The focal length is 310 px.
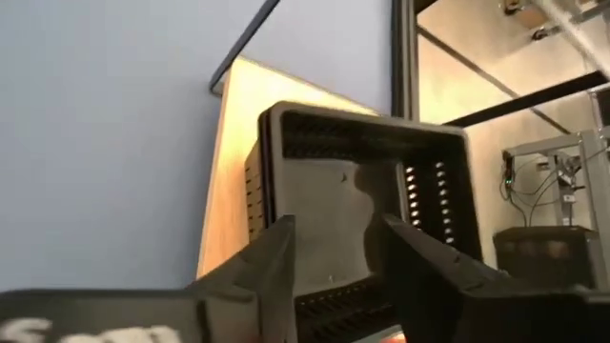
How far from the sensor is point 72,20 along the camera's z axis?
191 mm

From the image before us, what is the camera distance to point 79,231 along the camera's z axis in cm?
17.5

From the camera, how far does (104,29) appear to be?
0.20m

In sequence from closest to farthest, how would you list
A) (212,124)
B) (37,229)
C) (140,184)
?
(37,229) → (140,184) → (212,124)

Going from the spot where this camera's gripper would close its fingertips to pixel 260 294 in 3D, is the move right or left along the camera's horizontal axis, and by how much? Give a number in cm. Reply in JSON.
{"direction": "left", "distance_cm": 1.9}

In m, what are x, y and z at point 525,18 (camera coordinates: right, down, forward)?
(2.100, -1.475, 2.908)

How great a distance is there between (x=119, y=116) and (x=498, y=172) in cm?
268.8

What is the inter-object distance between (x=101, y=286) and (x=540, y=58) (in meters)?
4.24

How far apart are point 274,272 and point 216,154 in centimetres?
12.7

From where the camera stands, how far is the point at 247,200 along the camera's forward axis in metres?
0.18

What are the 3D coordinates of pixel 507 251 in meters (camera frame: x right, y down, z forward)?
(1.371, 0.526, 2.071)

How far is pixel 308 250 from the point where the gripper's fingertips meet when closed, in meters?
0.09

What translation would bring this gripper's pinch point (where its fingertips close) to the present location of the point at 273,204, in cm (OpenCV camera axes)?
(-2.5, -0.4, 3.2)

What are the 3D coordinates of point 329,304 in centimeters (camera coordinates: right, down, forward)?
(1.5, 7.9, 18.5)

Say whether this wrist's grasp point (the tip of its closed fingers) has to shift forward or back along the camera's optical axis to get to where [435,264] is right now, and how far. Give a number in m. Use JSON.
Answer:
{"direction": "back", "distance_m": 0.041}

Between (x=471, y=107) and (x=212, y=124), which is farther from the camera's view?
(x=471, y=107)

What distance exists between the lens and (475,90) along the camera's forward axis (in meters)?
2.37

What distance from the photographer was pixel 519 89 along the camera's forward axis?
9.247 feet

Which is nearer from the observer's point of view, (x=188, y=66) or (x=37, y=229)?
(x=37, y=229)

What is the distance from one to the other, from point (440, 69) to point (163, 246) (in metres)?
2.35

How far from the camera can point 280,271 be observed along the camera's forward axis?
74 mm

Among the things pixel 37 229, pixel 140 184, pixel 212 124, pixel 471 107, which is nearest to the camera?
pixel 37 229

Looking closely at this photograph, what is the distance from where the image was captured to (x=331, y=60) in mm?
311

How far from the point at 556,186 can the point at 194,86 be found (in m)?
3.11

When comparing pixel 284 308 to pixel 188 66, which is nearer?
pixel 284 308

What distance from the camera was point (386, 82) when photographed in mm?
354

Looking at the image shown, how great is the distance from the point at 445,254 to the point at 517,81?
3447mm
